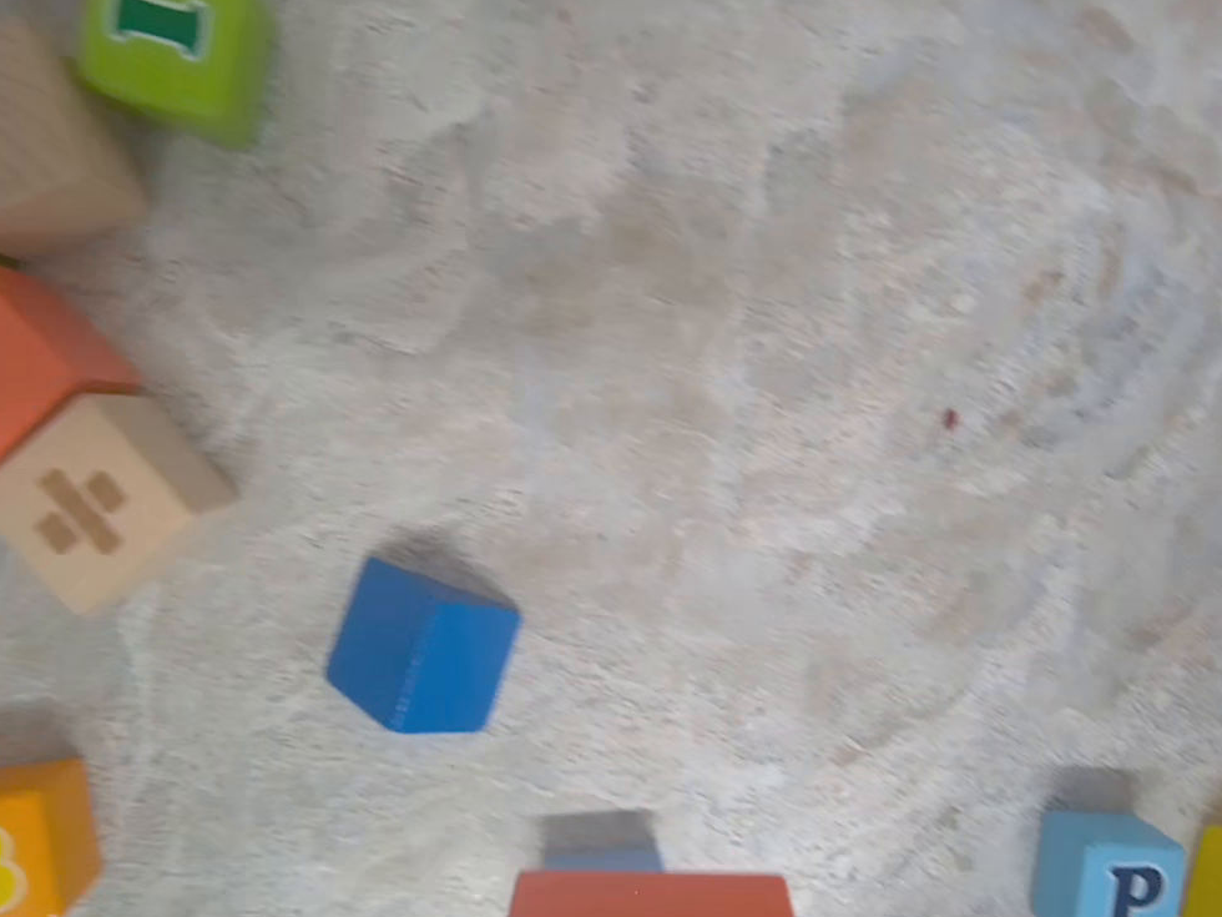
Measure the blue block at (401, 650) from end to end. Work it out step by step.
Real size ≈ 3.7 cm
Endpoints: (341, 629), (498, 684)
Apparent size = √((498 - 341)² + (684 - 629)²) = 166 px
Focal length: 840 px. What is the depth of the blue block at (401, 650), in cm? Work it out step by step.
Depth = focal length × real size / apparent size = 840 × 3.7 / 166 = 18.7 cm
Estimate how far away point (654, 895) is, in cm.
8.4
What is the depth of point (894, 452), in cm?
21.2
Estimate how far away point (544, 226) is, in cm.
19.4
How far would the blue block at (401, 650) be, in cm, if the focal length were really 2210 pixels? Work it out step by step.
Depth = focal length × real size / apparent size = 2210 × 3.7 / 166 = 49.3 cm
